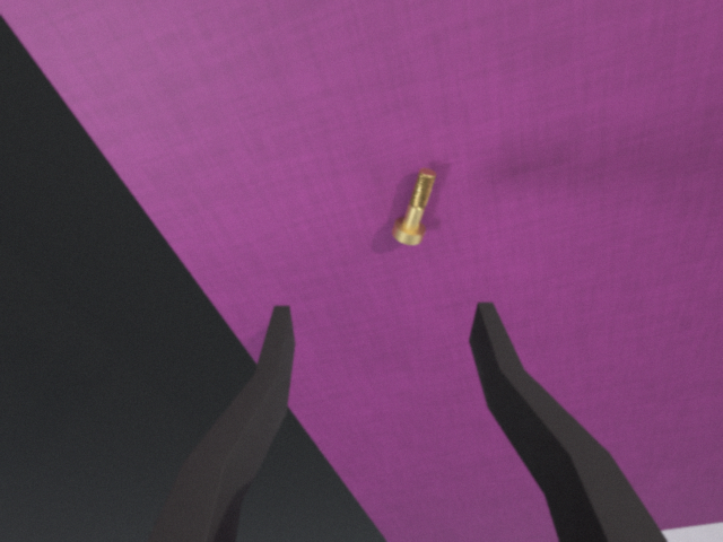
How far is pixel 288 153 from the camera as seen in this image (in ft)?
0.767

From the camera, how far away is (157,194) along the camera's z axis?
247mm

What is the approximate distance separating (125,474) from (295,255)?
220.0cm

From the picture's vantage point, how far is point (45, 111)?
3.045 ft

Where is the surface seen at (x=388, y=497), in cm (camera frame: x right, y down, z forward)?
(3.2, 27.0, 51.5)

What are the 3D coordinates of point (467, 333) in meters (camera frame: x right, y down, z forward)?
(0.081, 0.048, 0.332)

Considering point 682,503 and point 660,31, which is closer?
point 660,31

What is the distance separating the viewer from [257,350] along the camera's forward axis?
1.106ft

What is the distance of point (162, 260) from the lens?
1195mm

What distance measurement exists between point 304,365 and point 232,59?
23.0 cm

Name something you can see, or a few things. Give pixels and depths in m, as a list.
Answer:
- bolt (411, 224): 0.249 m

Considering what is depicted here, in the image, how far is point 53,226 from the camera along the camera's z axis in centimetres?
111.4

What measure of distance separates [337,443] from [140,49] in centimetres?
36.7

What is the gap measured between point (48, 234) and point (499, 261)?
1243mm

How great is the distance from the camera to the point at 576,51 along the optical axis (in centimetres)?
20.6

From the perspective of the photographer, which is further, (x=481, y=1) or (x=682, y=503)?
(x=682, y=503)

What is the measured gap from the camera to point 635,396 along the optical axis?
395 millimetres

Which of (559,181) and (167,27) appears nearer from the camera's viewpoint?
(167,27)
